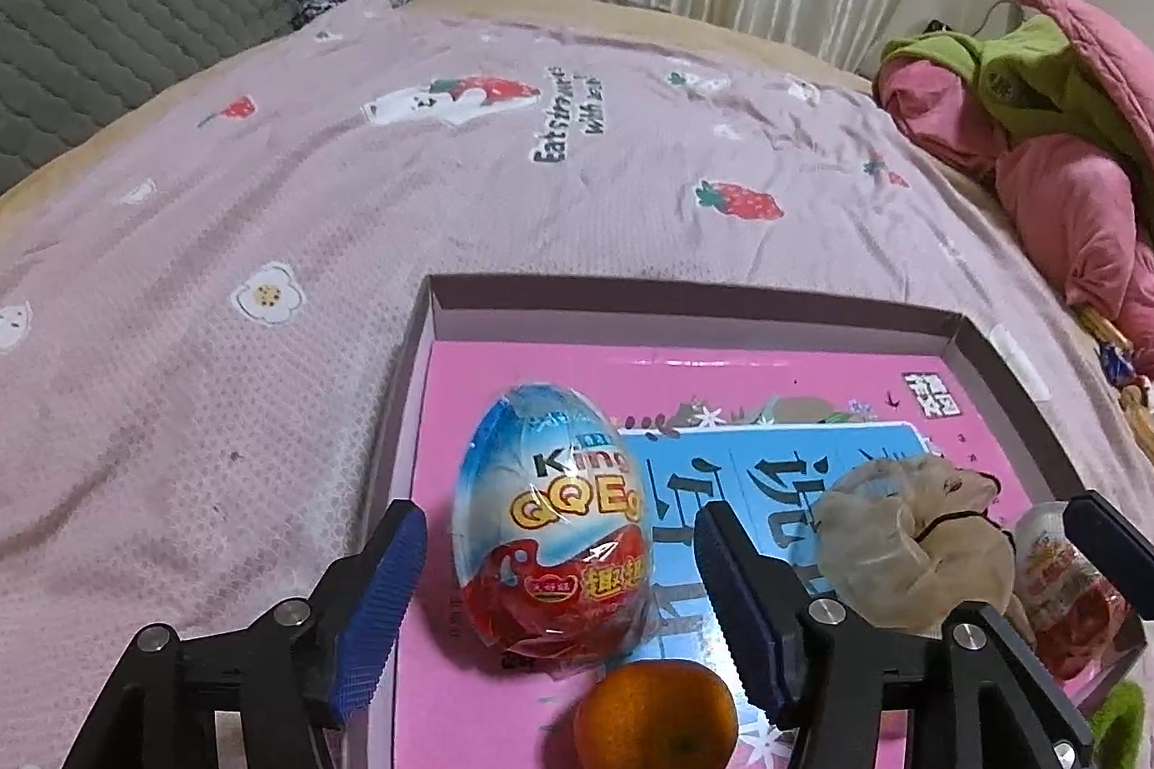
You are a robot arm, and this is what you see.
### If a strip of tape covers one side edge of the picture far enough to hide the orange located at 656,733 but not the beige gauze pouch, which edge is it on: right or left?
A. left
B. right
A

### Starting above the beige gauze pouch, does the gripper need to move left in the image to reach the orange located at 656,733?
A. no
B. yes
B

